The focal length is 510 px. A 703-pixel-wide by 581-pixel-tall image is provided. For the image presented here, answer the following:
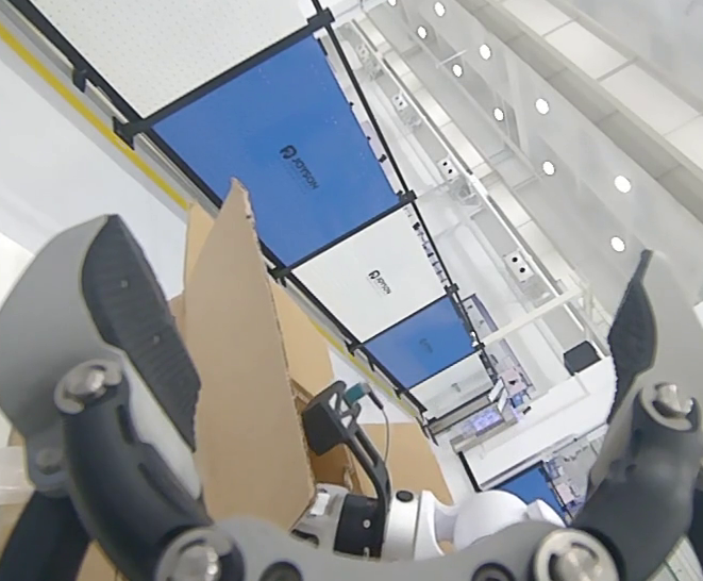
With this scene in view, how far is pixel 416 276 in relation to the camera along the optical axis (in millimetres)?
4073

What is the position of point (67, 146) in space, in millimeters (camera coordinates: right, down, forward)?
(-1136, -572, 2020)

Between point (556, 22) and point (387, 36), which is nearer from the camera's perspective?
point (556, 22)

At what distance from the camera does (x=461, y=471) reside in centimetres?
609.9

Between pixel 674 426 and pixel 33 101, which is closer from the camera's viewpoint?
pixel 674 426

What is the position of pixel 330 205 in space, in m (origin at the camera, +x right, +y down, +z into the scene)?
(-0.134, -0.549, 3.288)

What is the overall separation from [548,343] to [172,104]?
19.875 feet

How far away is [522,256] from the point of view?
7.485 m

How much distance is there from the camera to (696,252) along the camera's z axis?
5.898 m

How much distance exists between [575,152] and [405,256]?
14.189 ft

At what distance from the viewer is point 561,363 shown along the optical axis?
690.1 cm

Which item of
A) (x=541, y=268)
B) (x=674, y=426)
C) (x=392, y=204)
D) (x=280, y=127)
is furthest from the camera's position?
(x=541, y=268)

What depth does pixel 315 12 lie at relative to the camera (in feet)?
7.530

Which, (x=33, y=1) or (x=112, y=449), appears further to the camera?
(x=33, y=1)

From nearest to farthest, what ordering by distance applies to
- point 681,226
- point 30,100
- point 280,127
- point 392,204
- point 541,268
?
point 30,100
point 280,127
point 392,204
point 681,226
point 541,268

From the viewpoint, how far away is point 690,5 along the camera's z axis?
471.5cm

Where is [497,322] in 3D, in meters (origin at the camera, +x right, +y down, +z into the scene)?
(2.089, 0.468, 7.247)

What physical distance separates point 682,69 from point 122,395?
277.03 inches

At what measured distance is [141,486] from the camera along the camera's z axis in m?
0.075

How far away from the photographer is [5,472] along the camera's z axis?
39.6cm

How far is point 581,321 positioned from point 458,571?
7690mm

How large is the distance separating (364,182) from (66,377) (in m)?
3.215

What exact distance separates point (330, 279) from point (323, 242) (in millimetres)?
398
